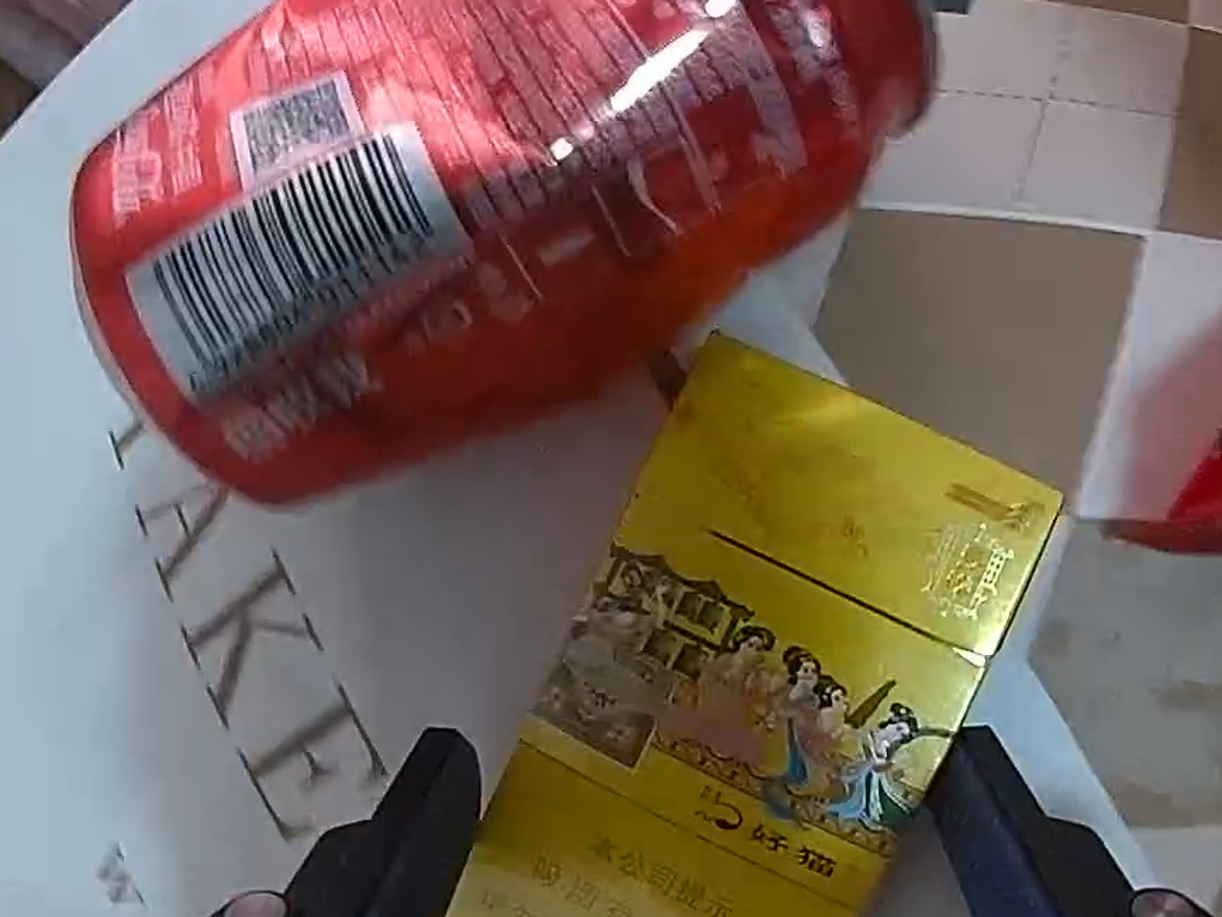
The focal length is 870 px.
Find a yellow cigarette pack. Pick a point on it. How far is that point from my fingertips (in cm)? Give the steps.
Where the fingertips would meet: at (703, 738), depth ≈ 13.1 cm
Yellow cigarette pack: at (772, 661), depth ≈ 10.8 cm
Forward = object depth − fingertip depth = 10.8 − 13.1 = -2.3 cm
Right of the fingertips ≈ 0.9 cm
Down from the fingertips ≈ -1.6 cm
Distance = √(forward² + right² + down²) = √((-2.3)² + 0.9² + (-1.6)²) = 2.9 cm
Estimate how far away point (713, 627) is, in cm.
10.8
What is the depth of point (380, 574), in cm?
12.5
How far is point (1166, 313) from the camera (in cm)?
11.4
